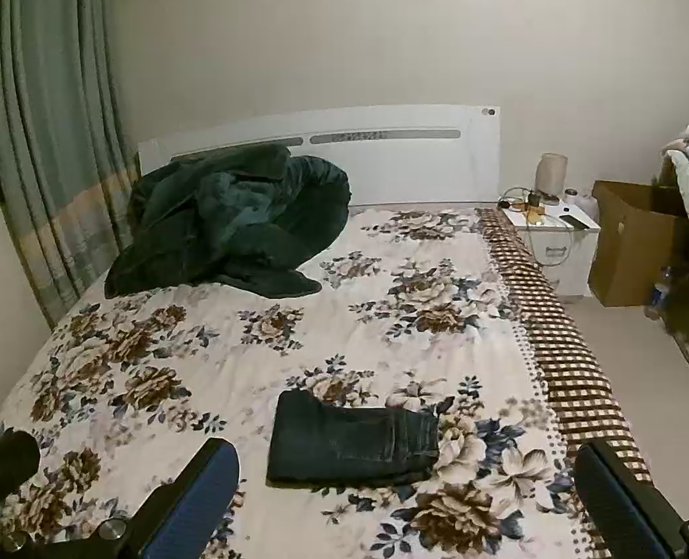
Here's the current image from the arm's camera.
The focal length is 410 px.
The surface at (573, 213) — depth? 1.86 m.
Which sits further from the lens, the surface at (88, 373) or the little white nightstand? The little white nightstand.
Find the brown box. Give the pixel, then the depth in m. (633, 246), 1.68 m
